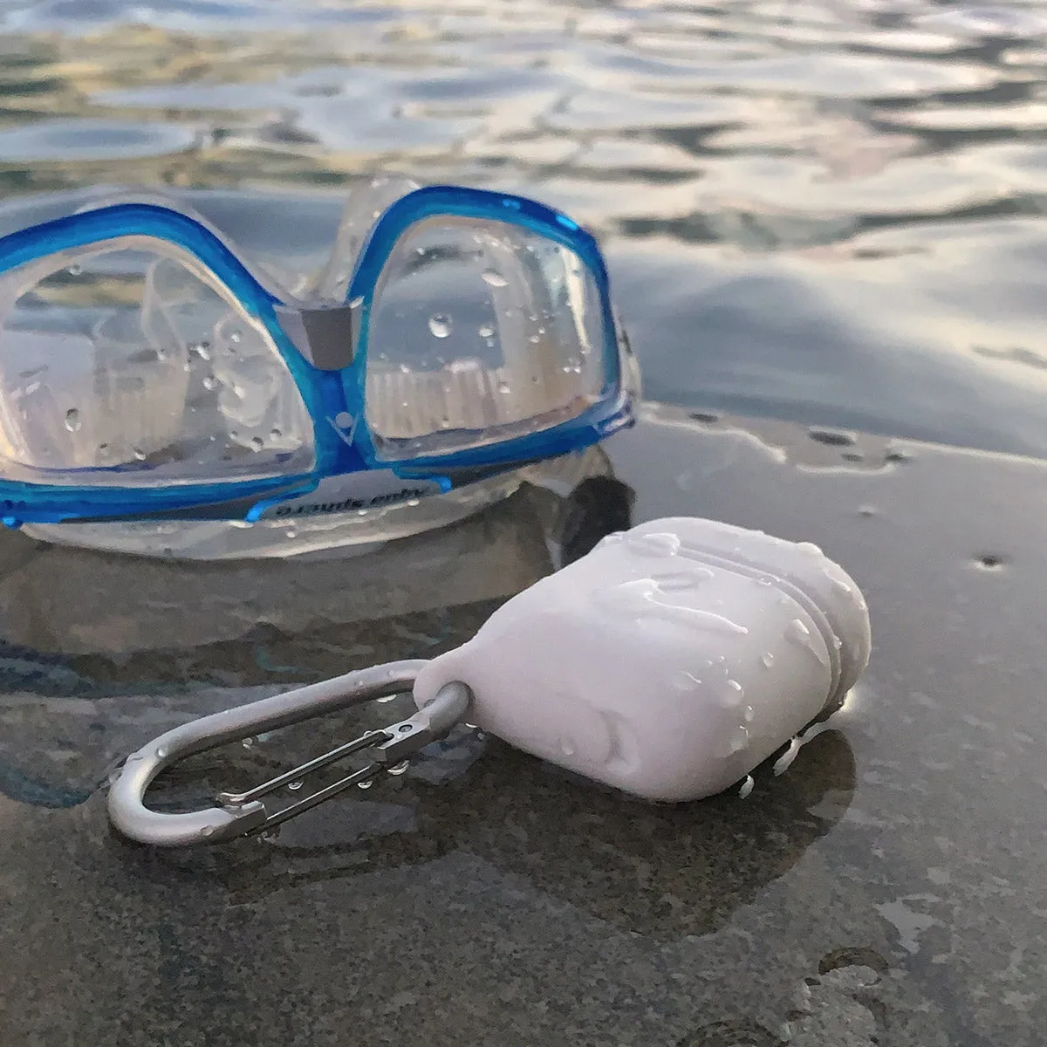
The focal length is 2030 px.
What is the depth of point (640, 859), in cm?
27.8
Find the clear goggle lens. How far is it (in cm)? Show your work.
Pixel: (480, 338)
Endpoints: (366, 418), (585, 267)
Apparent size = √((585 − 366)² + (418 − 267)²) = 266 px
True size ≈ 5.3 cm
Depth = focal length × true size / apparent size = 2030 × 5.3 / 266 = 40.4 cm
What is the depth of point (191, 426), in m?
0.39
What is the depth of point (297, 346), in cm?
36.0
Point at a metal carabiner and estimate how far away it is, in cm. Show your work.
Pixel: (272, 719)
Endpoints: (109, 817), (467, 687)
Apparent size = √((467 − 109)² + (817 − 687)²) = 381 px
True size ≈ 5.5 cm
Depth = focal length × true size / apparent size = 2030 × 5.5 / 381 = 29.3 cm
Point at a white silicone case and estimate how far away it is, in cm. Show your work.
Pixel: (666, 655)
Endpoints: (414, 700), (867, 621)
Apparent size = √((867 − 414)² + (700 − 621)²) = 460 px
True size ≈ 6.5 cm
Depth = focal length × true size / apparent size = 2030 × 6.5 / 460 = 28.7 cm
